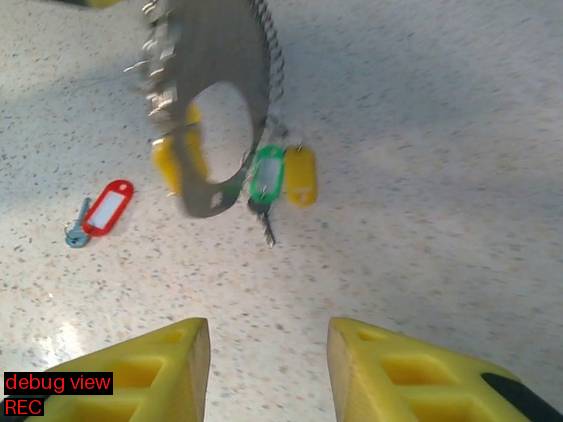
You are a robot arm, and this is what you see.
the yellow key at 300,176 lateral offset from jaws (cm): 2.5 right
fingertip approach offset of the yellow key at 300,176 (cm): 17.5
